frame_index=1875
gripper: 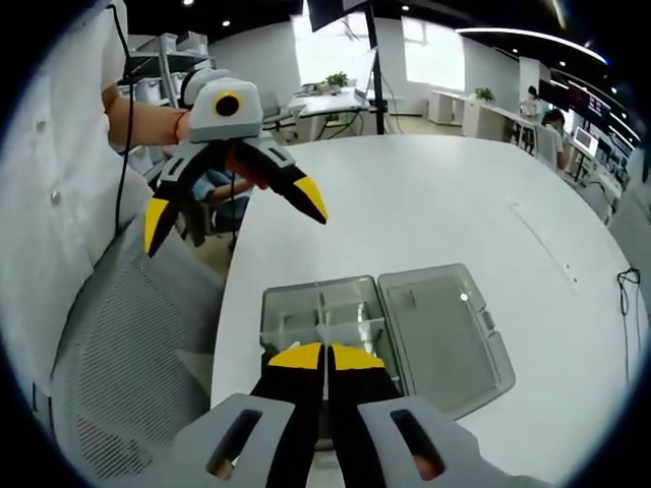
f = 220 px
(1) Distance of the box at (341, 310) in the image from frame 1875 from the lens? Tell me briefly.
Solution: Roughly 0.235 metres.
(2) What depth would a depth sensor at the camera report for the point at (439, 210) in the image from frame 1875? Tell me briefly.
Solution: Looks like 0.352 metres.
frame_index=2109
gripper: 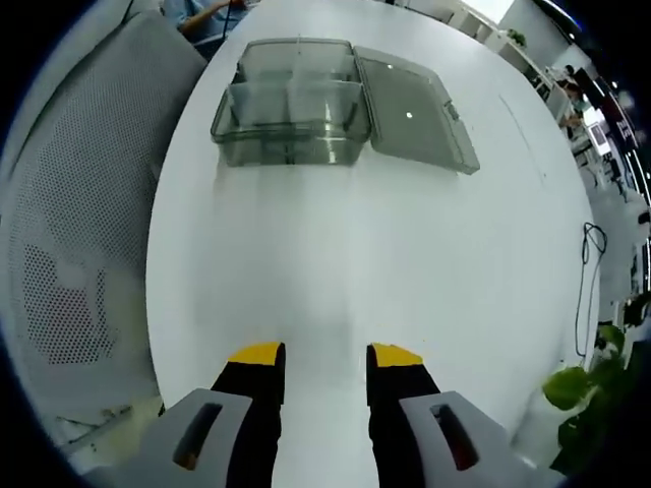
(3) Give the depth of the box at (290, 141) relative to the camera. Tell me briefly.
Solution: Looks like 0.135 metres.
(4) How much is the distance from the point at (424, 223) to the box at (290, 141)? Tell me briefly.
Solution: Looks like 0.131 metres.
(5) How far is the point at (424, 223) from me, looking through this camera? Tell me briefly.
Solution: I'd estimate 0.178 metres.
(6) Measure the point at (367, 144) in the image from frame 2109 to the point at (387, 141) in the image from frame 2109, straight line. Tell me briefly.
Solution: Around 0.038 metres, point to point.
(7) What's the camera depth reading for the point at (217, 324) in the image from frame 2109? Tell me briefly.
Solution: The depth is 0.144 metres.
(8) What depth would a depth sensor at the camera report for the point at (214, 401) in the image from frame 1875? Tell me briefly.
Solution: The point at (214, 401) in the image from frame 1875 sits about 0.171 metres away.
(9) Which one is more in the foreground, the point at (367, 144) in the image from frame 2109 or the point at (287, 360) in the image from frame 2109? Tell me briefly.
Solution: It's the point at (287, 360) in the image from frame 2109.
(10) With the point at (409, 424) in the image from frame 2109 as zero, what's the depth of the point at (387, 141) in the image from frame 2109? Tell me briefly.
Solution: Estimated 0.110 metres.
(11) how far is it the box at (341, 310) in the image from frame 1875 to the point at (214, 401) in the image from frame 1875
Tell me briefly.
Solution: The distance is about 0.185 metres.
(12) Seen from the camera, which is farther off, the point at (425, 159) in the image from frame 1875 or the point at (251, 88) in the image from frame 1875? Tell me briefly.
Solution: the point at (425, 159) in the image from frame 1875
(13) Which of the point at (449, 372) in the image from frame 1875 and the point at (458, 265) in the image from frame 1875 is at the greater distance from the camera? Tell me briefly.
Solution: The point at (458, 265) in the image from frame 1875 is deeper.
